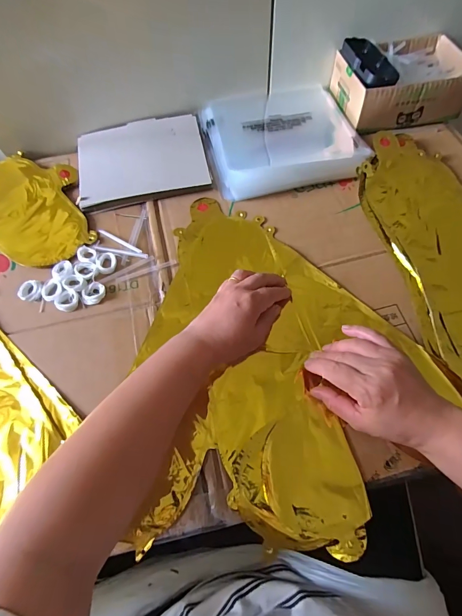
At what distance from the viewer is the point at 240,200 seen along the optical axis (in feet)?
1.678

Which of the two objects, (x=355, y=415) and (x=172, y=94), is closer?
(x=355, y=415)

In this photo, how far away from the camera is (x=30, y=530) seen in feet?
0.659

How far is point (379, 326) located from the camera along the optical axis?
404 millimetres

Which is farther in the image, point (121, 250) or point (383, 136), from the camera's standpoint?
point (383, 136)

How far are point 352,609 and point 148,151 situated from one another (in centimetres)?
65.4

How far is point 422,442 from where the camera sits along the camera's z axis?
31.5 cm

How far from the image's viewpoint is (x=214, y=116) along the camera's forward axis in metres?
0.580

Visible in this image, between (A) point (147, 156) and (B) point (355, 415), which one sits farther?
(A) point (147, 156)

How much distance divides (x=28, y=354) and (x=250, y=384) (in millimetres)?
265

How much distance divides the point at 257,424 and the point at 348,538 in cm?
12.5

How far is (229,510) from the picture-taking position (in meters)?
0.330

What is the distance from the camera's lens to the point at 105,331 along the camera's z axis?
1.373 ft

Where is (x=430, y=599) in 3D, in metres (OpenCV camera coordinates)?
(0.229, 0.335, 0.395)

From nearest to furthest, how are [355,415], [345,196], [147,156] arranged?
[355,415], [345,196], [147,156]

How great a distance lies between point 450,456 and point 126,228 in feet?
1.536

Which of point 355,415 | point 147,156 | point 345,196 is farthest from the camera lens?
point 147,156

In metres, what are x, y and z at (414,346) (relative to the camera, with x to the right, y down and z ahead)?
(0.208, 0.044, 0.391)

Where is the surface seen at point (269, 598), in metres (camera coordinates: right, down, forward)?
(0.040, 0.301, 0.356)

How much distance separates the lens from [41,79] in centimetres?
54.4

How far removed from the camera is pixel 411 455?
342 millimetres

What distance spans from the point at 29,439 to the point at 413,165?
616 millimetres

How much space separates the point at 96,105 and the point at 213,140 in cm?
21.4
